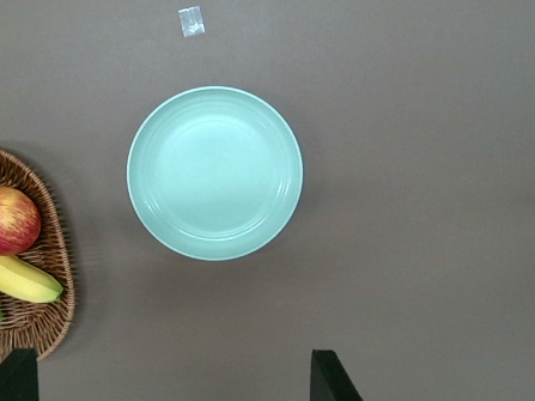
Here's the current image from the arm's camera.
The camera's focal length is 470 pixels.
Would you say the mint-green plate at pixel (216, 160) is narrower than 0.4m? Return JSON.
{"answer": true}
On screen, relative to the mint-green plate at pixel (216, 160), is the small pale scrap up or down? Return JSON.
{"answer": "up"}
